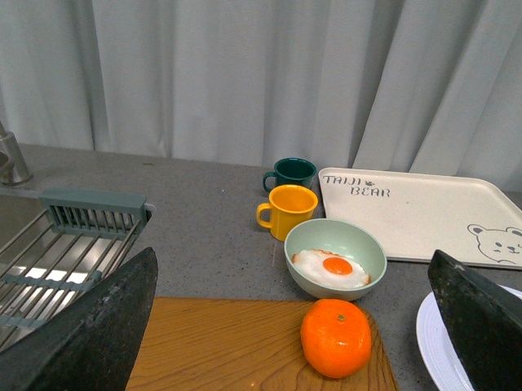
Counting pixel columns from the left edge, does the plate near (443, 364) come after the middle column?

yes

Would the plate near (443, 364) be right of centre in a horizontally flipped copy of this image?

no

